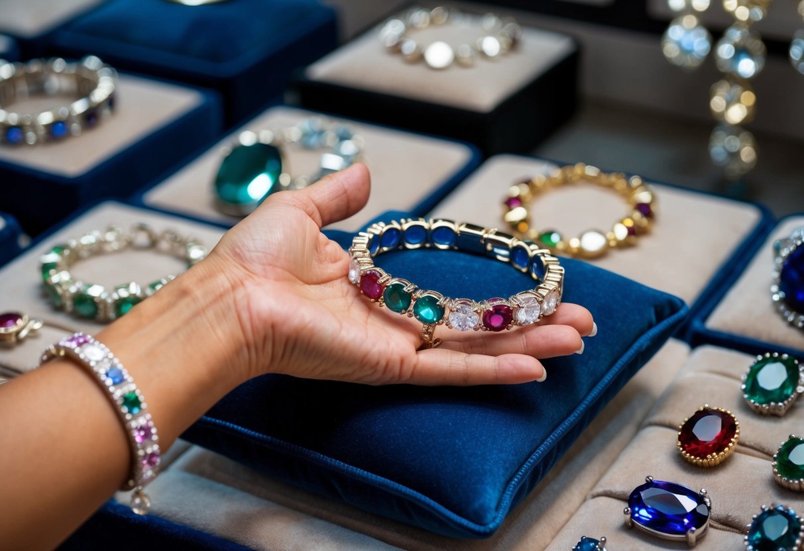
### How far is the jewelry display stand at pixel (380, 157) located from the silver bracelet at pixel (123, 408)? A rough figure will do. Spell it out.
Thirty-one centimetres

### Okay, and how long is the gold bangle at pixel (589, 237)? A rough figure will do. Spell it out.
Seven centimetres

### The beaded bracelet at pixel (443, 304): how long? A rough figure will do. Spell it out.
Seven centimetres

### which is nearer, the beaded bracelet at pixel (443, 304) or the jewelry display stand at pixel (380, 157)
The beaded bracelet

